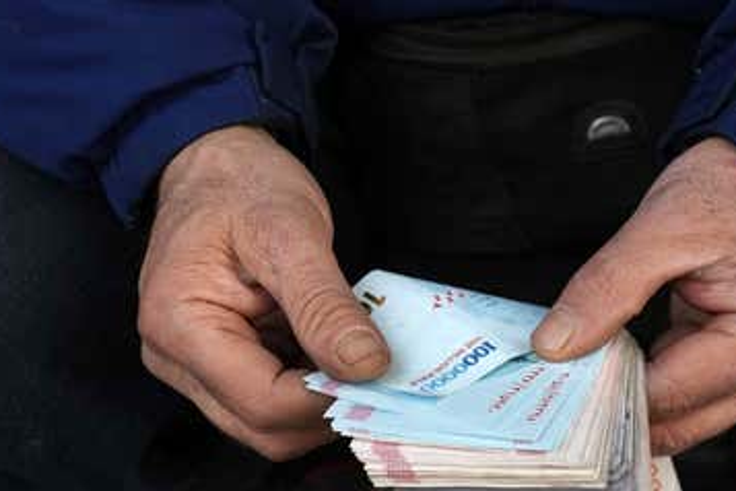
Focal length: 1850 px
Relative to the camera, the black waist pouch sits at a depth of 98.6 cm.
